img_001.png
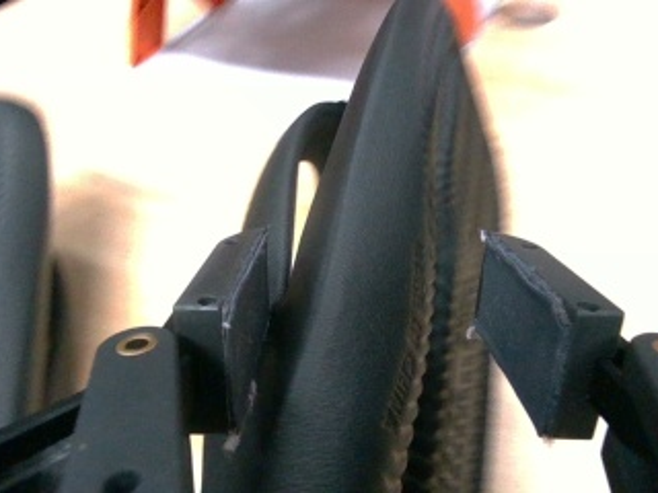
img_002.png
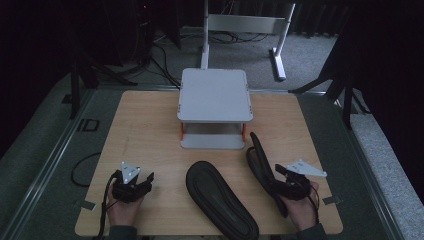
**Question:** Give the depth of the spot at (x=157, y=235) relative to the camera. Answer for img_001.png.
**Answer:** 0.248 metres

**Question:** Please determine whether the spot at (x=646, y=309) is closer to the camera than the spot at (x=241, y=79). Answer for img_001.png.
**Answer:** Yes

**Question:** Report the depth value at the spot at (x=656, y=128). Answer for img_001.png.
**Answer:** 0.268 metres

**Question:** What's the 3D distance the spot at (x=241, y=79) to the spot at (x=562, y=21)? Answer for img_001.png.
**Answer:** 0.259 metres

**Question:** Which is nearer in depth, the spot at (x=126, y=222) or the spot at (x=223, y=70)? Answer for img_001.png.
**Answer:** The spot at (x=126, y=222)

